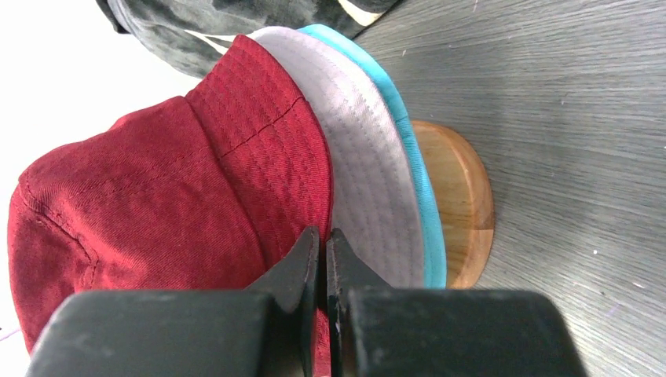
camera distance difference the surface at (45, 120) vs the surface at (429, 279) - 50.1 cm
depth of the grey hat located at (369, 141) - 15.1 cm
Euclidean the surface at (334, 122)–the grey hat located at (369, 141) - 1.8 cm
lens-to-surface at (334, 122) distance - 15.5 cm
